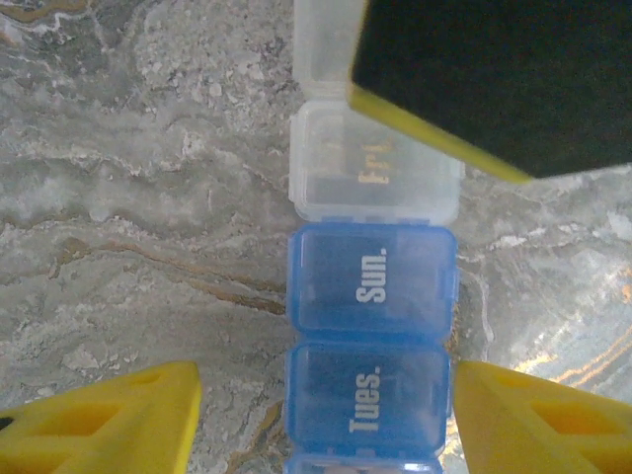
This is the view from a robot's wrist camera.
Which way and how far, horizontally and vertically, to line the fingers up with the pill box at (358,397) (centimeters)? right 0.8, down 0.2
